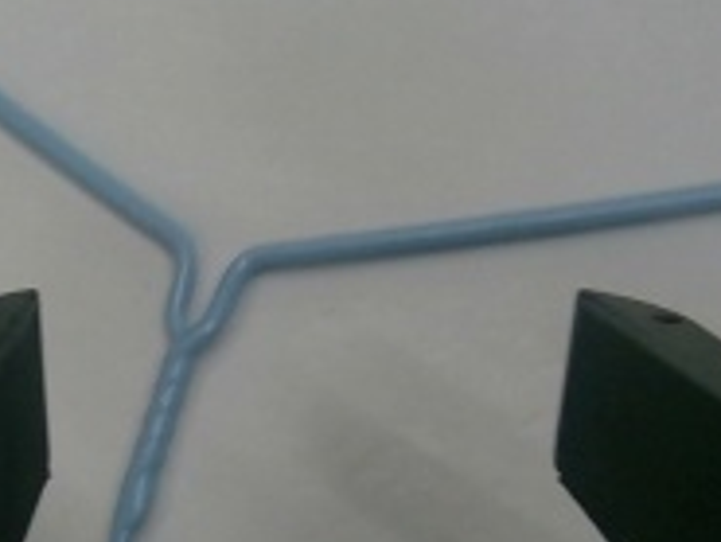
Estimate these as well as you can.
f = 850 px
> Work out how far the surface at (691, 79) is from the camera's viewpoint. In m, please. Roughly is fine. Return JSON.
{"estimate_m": 0.18}
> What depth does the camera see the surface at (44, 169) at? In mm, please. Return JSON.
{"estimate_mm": 170}
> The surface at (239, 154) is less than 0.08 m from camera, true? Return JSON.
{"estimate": false}
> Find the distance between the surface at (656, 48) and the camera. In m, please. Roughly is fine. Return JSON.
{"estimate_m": 0.18}
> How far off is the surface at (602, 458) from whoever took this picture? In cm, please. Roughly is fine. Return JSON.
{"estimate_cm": 10}
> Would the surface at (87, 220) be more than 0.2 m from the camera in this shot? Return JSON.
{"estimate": false}
